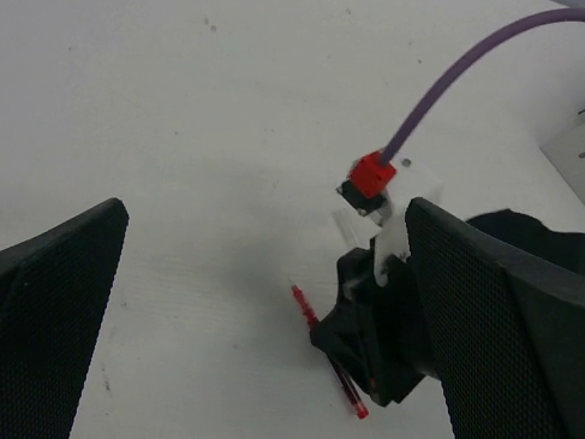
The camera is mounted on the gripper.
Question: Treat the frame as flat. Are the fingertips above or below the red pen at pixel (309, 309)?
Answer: The fingertips appear above the red pen at pixel (309, 309) in the frame.

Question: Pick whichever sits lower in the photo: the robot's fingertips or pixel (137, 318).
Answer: Pixel (137, 318) is lower in the photo.

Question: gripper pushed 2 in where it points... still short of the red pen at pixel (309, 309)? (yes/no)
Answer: Yes.

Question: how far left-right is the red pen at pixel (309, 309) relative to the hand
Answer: That's 29 mm to the right.

